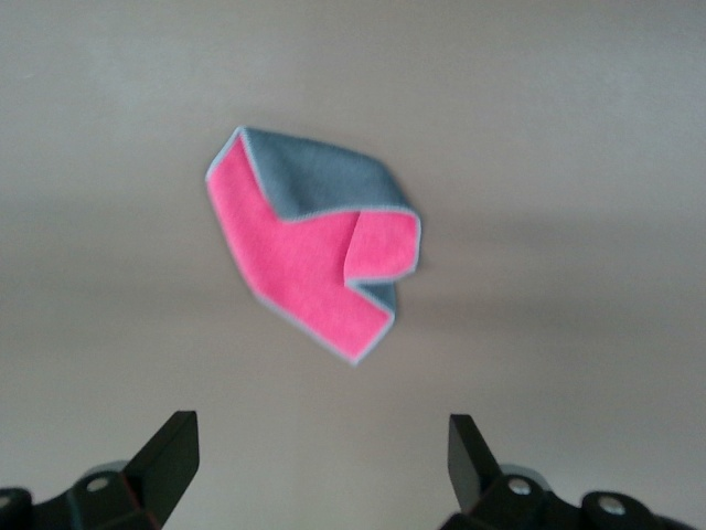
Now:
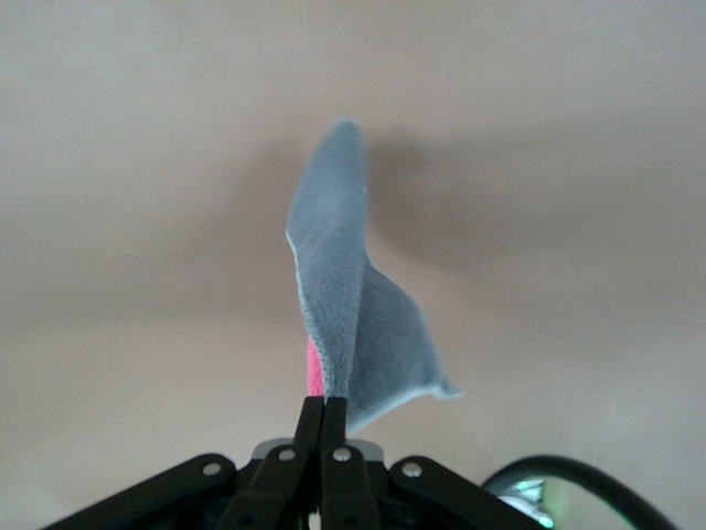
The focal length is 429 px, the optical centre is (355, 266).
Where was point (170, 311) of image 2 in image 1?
[22, 341]
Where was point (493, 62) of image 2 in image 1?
[371, 144]
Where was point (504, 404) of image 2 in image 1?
[375, 507]
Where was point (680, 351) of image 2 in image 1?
[577, 483]
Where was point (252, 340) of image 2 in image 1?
[104, 386]
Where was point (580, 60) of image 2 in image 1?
[464, 156]
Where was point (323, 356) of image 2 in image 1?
moved
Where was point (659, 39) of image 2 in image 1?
[547, 148]
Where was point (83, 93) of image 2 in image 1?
out of view
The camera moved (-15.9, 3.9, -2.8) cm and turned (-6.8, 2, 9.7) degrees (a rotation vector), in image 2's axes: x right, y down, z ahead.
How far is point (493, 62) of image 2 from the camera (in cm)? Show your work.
Same point in image 1: (371, 144)
Lens distortion: small
Without the rotation = (371, 144) rotated by (6.8, -2, -9.7) degrees = (330, 87)
Disparity in x = 330 − 493 = -163 px
Pixels from centre = 330 − 355 = -25 px
Depth = (focal length × move right − pixels from centre × move ahead) ÷ disparity = (429 × (-15.9) − (-25) × (-2.8)) ÷ (-163) = (-6821.1 − 70) ÷ (-163) = -6891.1 ÷ (-163) = 42.3 cm
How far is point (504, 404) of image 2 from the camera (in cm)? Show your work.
Same point in image 1: (375, 507)
Lens distortion: small
Without the rotation = (375, 507) rotated by (6.8, -2, -9.7) degrees = (393, 439)
Disparity in x = 393 − 504 = -111 px
Pixels from centre = 393 − 355 = 38 px
Depth = (focal length × move right − pixels from centre × move ahead) ÷ disparity = (429 × (-15.9) − 38 × (-2.8)) ÷ (-111) = (-6821.1 − (-106.4)) ÷ (-111) = -6714.7 ÷ (-111) = 60.5 cm
